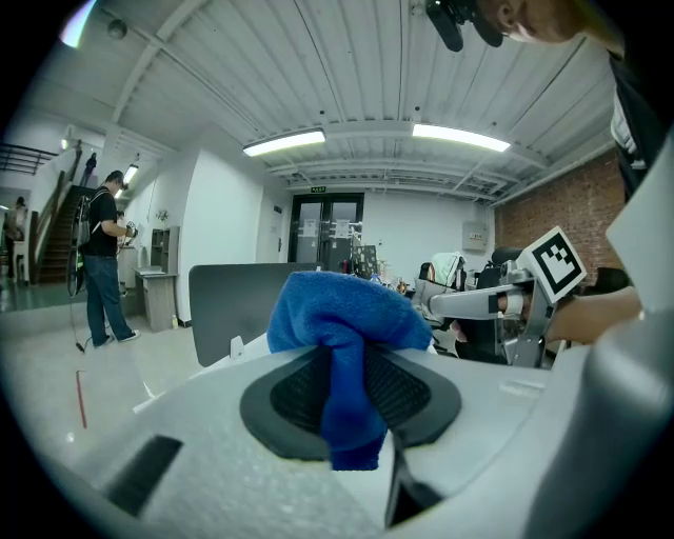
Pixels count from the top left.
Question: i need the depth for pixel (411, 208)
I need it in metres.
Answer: The depth is 3.309 m.

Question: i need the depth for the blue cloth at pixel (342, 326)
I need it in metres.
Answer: The depth is 0.093 m.

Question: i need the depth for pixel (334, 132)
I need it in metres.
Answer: The depth is 1.753 m.

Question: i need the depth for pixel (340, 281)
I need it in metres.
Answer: The depth is 0.097 m.

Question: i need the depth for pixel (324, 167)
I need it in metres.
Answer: The depth is 2.658 m.

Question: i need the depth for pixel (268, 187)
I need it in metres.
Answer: The depth is 2.916 m.

